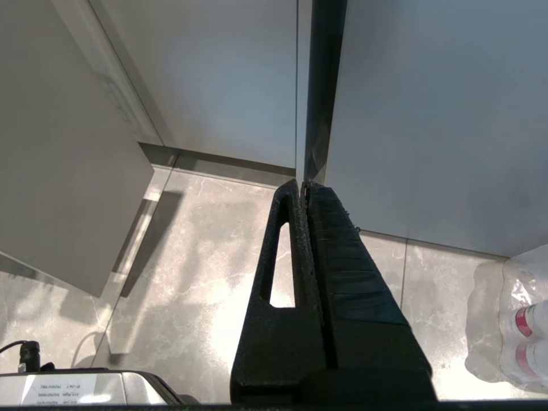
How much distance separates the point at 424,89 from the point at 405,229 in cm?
41.2

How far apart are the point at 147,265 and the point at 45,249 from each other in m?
0.292

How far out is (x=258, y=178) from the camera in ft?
3.148

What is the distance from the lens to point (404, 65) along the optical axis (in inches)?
14.56

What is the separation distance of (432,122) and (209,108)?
431 millimetres

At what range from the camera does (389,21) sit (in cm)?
33.0

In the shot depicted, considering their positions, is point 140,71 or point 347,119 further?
point 140,71

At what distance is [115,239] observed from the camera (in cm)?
81.8

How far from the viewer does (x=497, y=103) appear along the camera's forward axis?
0.380 metres

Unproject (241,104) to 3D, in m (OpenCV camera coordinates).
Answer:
(-0.060, -0.184, 0.672)

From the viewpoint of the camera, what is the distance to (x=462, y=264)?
78.8cm

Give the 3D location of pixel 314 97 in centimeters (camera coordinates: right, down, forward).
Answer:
(6.5, -17.6, 59.6)

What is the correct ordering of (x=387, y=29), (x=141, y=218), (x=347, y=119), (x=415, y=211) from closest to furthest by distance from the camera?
(x=387, y=29), (x=347, y=119), (x=415, y=211), (x=141, y=218)

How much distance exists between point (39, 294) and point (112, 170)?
1.290 feet

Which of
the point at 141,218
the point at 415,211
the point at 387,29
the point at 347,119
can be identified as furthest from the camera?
the point at 141,218

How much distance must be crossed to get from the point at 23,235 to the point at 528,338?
2.733 feet

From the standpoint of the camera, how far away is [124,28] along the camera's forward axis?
0.576 metres

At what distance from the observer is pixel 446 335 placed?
2.365ft

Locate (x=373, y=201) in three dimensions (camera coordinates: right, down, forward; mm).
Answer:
(182, -8, 671)

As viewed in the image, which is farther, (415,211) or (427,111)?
(415,211)

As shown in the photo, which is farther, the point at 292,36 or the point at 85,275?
the point at 85,275

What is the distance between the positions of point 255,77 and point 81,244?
0.459 metres

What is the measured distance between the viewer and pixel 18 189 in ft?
1.768
